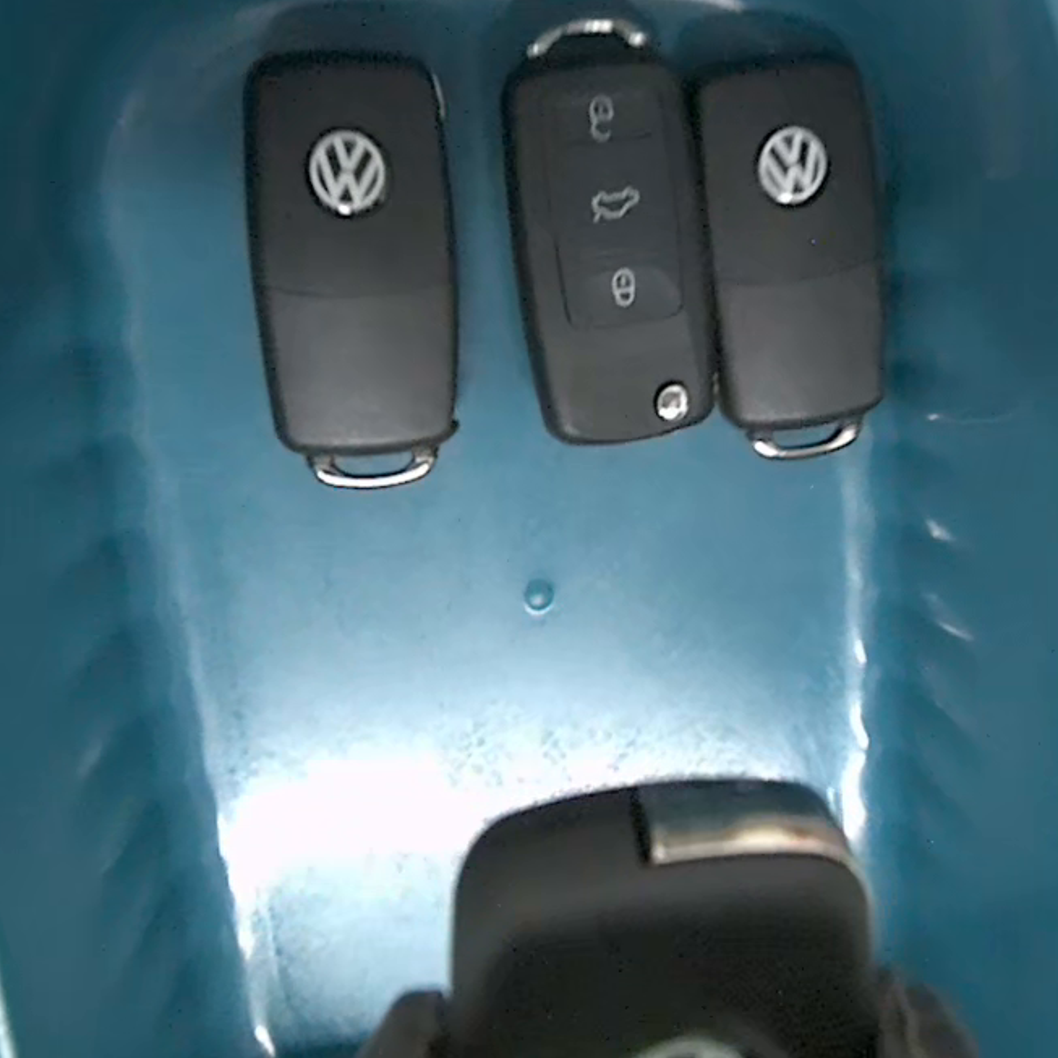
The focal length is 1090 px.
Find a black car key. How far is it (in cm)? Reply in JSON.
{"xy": [354, 258], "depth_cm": 17.4}
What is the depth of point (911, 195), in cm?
18.9
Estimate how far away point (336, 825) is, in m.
0.211
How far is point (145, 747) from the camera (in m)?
0.193
